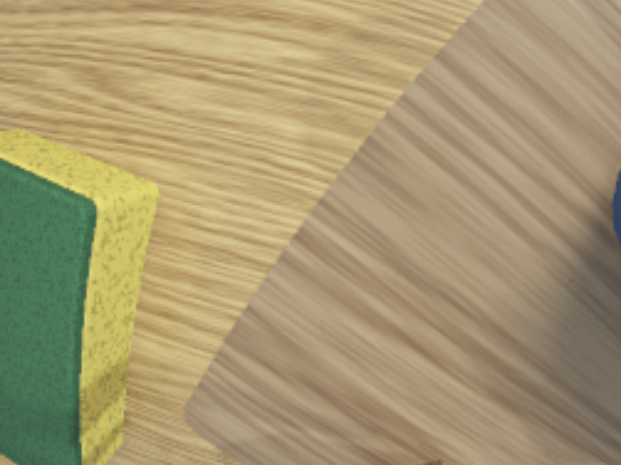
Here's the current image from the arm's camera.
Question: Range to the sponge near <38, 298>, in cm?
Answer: ~10.6 cm.

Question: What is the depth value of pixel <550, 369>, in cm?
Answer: ~11.6 cm.

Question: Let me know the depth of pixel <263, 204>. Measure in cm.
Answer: ~12.5 cm.

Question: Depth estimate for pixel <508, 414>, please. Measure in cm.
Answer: ~12.1 cm.

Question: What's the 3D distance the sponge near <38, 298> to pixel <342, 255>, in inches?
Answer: ~3.2 in.

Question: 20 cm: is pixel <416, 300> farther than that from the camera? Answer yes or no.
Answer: No.

